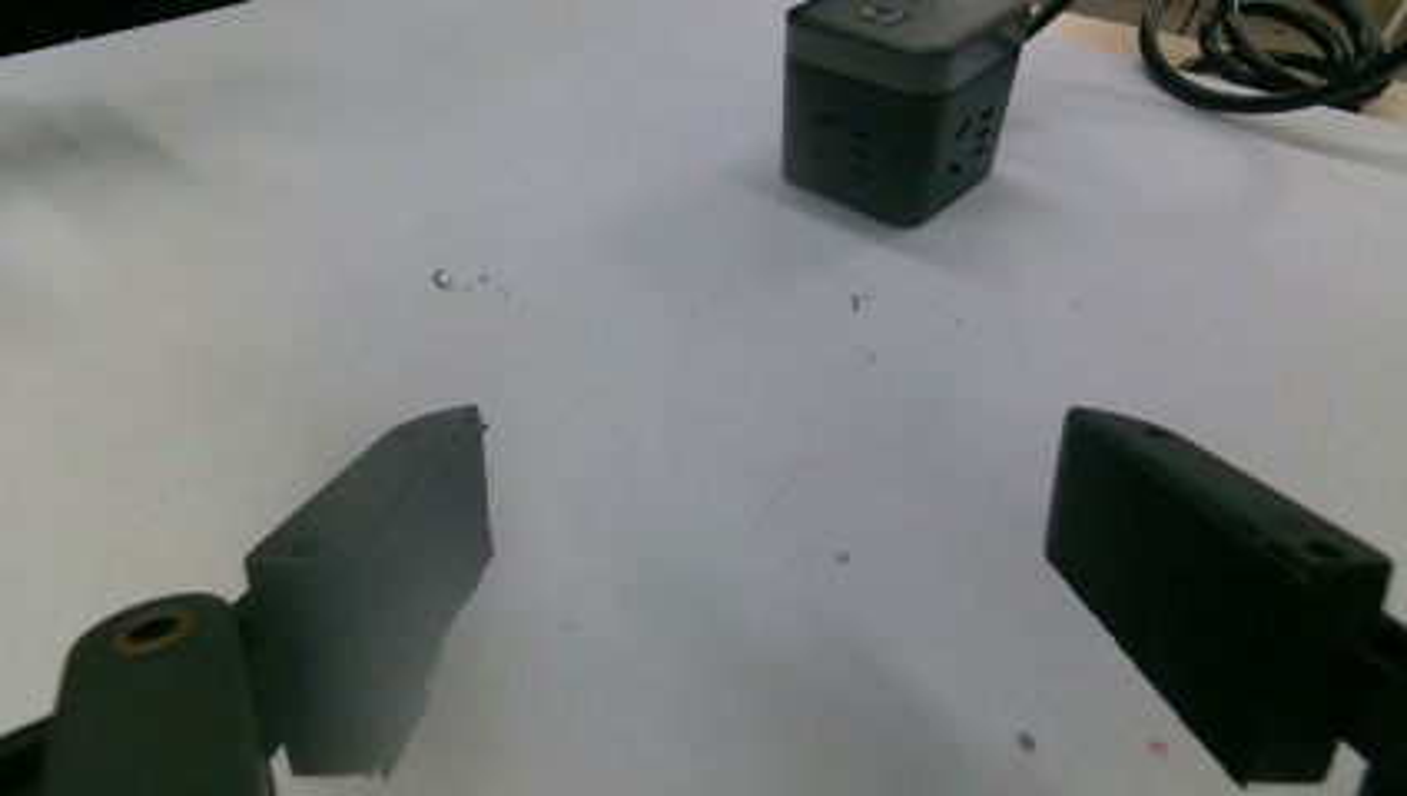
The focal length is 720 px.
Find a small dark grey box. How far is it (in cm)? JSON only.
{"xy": [900, 64], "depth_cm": 20.4}
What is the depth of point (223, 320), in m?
0.222
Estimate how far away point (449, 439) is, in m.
0.087
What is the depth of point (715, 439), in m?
0.178
